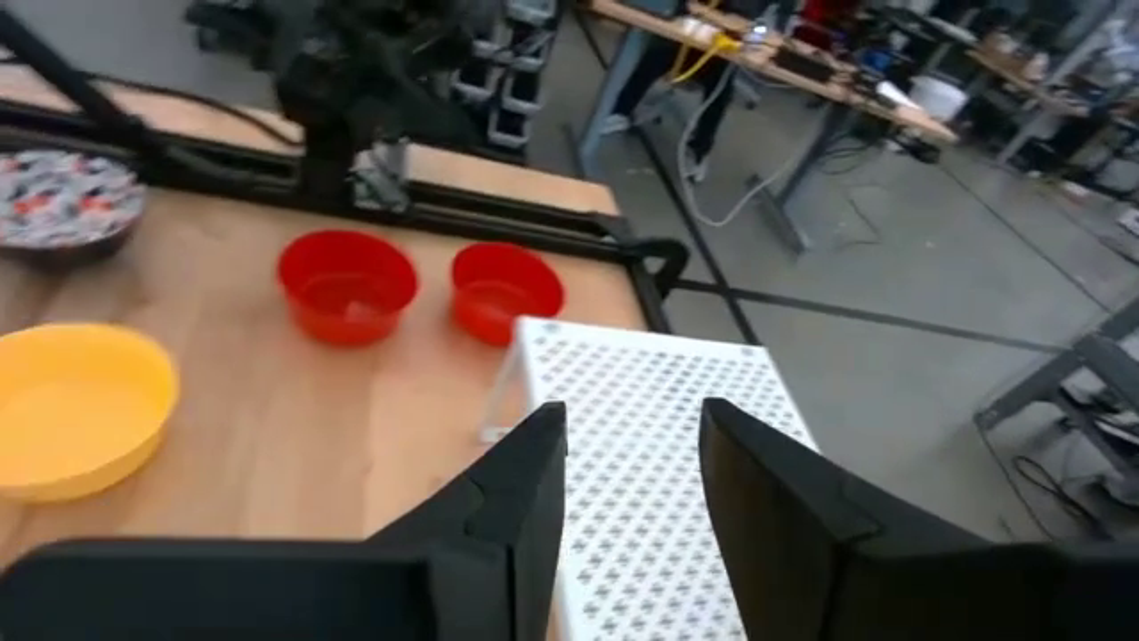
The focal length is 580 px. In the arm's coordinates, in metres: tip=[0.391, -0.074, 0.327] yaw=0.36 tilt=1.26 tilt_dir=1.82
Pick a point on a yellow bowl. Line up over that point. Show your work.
Yellow bowl: at (89, 376)
Where the gripper would land: below the image
Offset right in the image: about -0.261 m
Offset up in the image: about 0.207 m
Image right, in the arm's axes = (cos(yaw), sin(yaw)) = (cos(0.36), sin(0.36)) = (0.936, 0.352)
Image up, in the arm's axes = (-sin(yaw), cos(yaw)) = (-0.352, 0.936)
Move = offset right * image right + offset up * image up = -0.261 * (0.936, 0.352) + 0.207 * (-0.352, 0.936) = (-0.317, 0.102) m
Goal = tip + move = (0.391, -0.074) + (-0.317, 0.102) = (0.074, 0.028) m
Distance to move = sqrt((-0.317)^2 + 0.102^2) = 0.333 m
Already lined up (within 0.02 m)? 0.333 >= 0.02, so no
